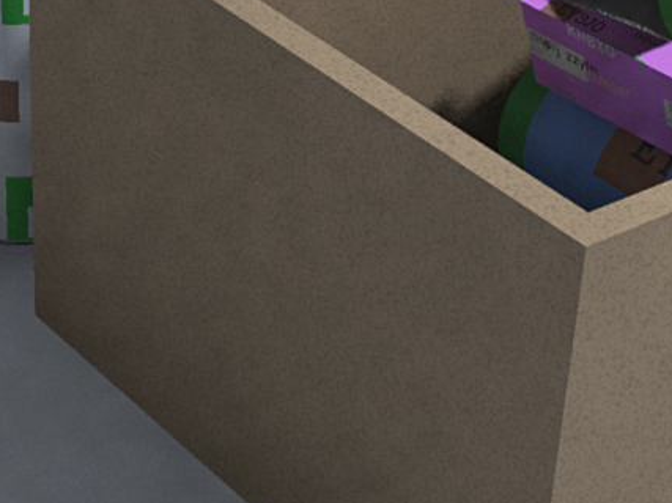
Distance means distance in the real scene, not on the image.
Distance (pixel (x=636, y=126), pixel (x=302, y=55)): 9 in
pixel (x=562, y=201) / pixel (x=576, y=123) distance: 11 in
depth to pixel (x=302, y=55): 25 in
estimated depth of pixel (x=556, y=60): 34 in
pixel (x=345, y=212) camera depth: 26 in
